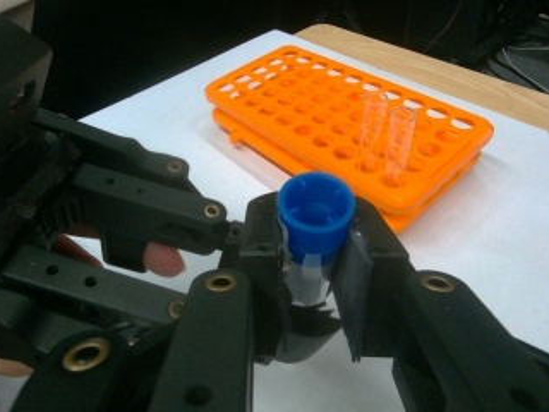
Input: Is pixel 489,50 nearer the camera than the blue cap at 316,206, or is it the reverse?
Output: blue cap at 316,206
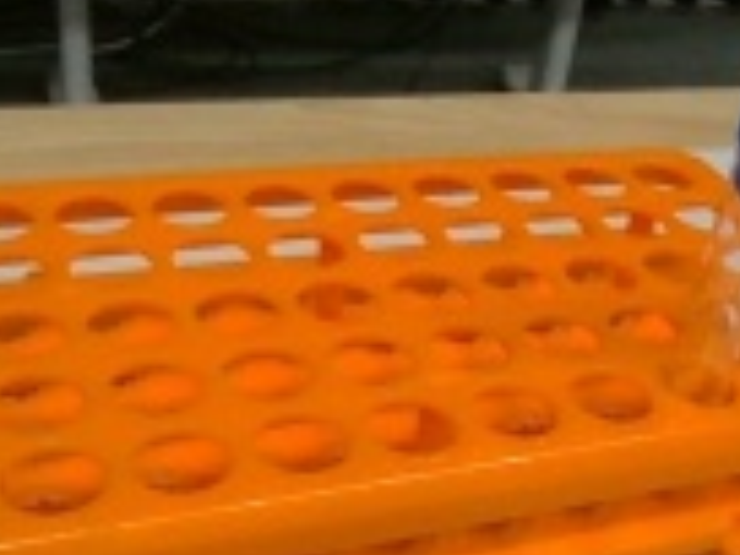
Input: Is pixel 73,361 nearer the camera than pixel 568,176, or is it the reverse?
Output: pixel 73,361
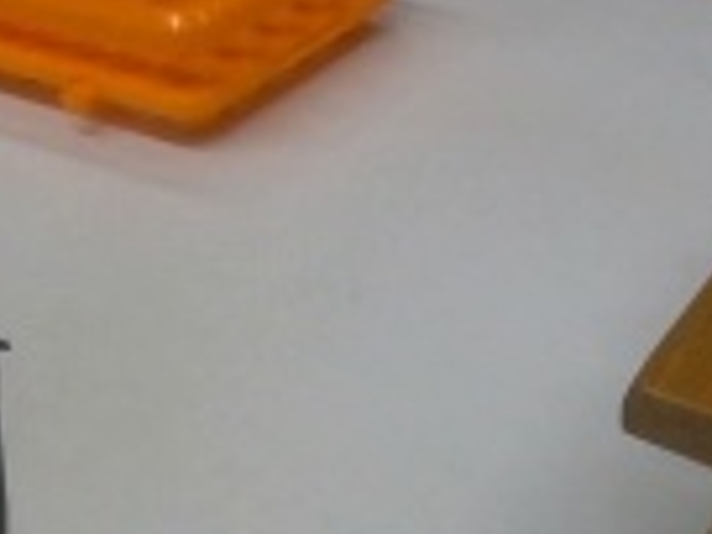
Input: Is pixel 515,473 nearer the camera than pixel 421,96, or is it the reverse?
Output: pixel 515,473
